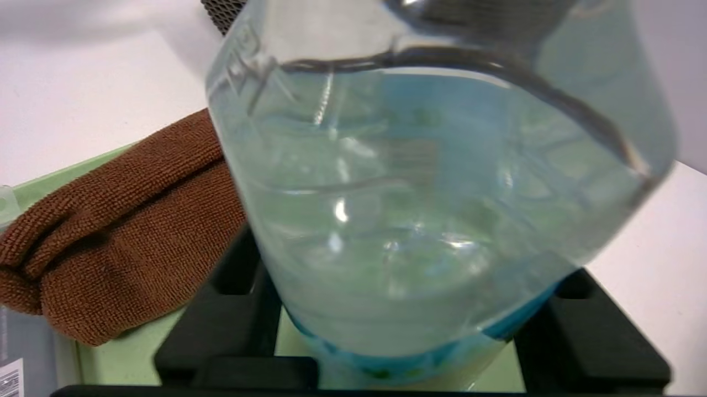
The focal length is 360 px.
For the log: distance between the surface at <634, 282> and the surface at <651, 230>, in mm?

44

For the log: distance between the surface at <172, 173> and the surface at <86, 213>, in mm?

31

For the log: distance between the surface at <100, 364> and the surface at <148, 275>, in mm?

50

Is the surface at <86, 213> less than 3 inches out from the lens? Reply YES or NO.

NO

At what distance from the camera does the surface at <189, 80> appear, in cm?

31.0

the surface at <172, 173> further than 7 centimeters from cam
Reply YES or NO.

YES

